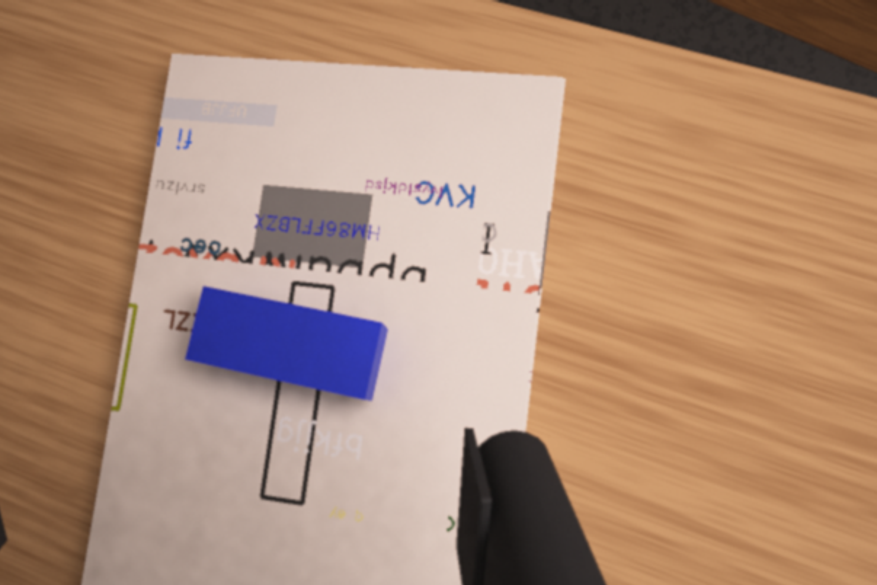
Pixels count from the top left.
**Along the viewing direction, how far away is the spot at (775, 414)? No need to be exact.**
approx. 20 centimetres

**Say whether the arm needs to shift left or right to align with the spot at (743, 530).**
right

**How long is a straight line from the fingertips to the block @ (287, 342)? No need to be exact.**
approx. 9 centimetres

**Quick one: fingertip distance to the book @ (294, 472)? No need to be exact.**
approx. 10 centimetres

**how far forward along the approach axis is the spot at (743, 530) relative to the finger tips
No need to be exact.**
approx. 7 centimetres

